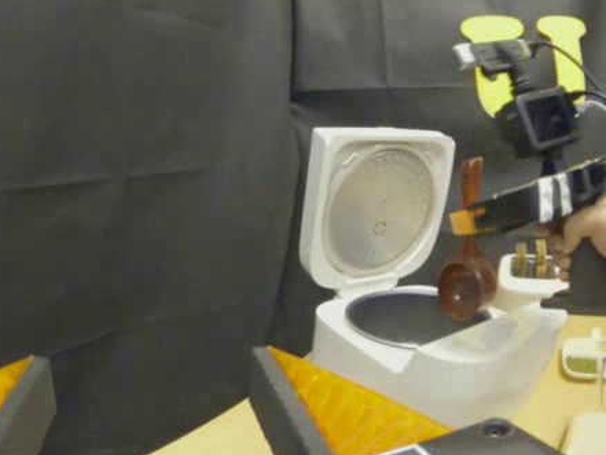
the depth at the surface at (x=208, y=326) (inches)? Answer in a sentence.
Answer:
That's 45.0 inches.
Distance of the white rice cooker at (x=433, y=362) from the lens (inches)? Tell me briefly.
Answer:
Roughly 16.6 inches from the viewpoint.
So how far away from us is the surface at (x=267, y=109) in this picture (inches)? Tell me briefly.
Answer:
47.8 inches or so.
i need the depth for the surface at (x=356, y=52)
(Unit: inches) Tell me briefly.
Answer:
Maybe 46.6 inches.
